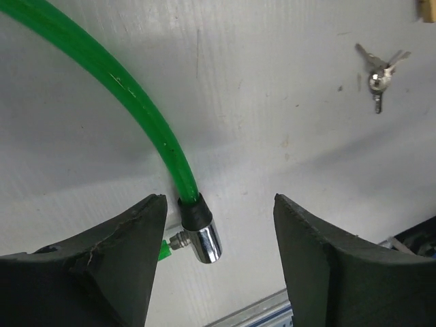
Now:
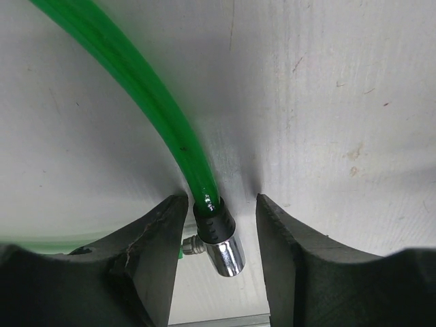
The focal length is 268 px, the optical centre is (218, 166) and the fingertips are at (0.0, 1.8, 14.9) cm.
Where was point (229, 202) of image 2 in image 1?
[202, 196]
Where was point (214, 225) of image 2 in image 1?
[198, 213]
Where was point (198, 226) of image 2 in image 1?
[183, 218]
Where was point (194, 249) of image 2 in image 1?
[181, 243]
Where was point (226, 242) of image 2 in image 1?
[206, 228]
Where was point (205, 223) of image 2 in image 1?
[191, 212]
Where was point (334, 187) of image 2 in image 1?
[276, 171]
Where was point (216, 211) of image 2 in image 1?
[197, 201]
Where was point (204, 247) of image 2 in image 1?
[189, 238]
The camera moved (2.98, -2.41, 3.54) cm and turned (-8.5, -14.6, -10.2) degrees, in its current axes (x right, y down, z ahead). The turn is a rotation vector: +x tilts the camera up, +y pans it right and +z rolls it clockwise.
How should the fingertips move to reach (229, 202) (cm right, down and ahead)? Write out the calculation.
Match in image 1: (202, 196)
Lens distortion: small
Corrected for the turn = (202, 196) rotated by (8.5, 14.6, 10.2) degrees = (269, 159)
Shift in y = 159 − 202 = -43 px
Pixels from centre = 159 − 166 = -7 px
Depth = (focal length × move down − pixels from centre × move ahead) / shift = (268 × (-2.41) − (-7) × 3.54) / (-43) = (-645.88 − (-24.78)) / (-43) = -621.1 / (-43) = 14.4 cm
Right of the camera = (x − centre x) × depth / focal length = (229 − 218) × 14.4 / 268 = 0.6 cm
Down from the camera = (y − centre y) × depth / focal length = (202 − 166) × 14.4 / 268 = 1.9 cm
From the fingertips = (right, down, depth) − fingertips = (0.6, 1.9, 14.4) − (0.0, 1.8, 14.9) = (0.6, 0.1, -0.5) cm
Would the fingertips close on that exact spot? yes
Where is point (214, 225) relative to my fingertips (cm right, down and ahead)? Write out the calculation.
Match in image 1: (198, 213)
Lens distortion: small
Corrected for the turn = (198, 213) rotated by (8.5, 14.6, 10.2) degrees = (262, 175)
Shift in y = 175 − 225 = -50 px
Pixels from centre = 175 − 166 = 9 px
Depth = (focal length × move down − pixels from centre × move ahead) / shift = (268 × (-2.41) − 9 × 3.54) / (-50) = (-645.88 − 31.86) / (-50) = -677.74 / (-50) = 13.6 cm
Right of the camera = (x − centre x) × depth / focal length = (214 − 218) × 13.6 / 268 = -0.2 cm
Down from the camera = (y − centre y) × depth / focal length = (225 − 166) × 13.6 / 268 = 3.0 cm
From the fingertips = (right, down, depth) − fingertips = (-0.2, 3.0, 13.6) − (0.0, 1.8, 14.9) = (-0.2, 1.2, -1.3) cm
Would the fingertips close on that exact spot? yes
